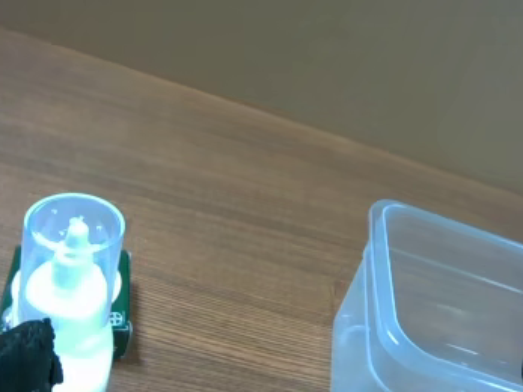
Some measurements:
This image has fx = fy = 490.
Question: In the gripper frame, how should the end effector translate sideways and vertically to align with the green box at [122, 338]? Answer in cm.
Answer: Left 9.1 centimetres, down 12.3 centimetres.

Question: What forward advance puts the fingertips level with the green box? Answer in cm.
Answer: 12.6 centimetres.

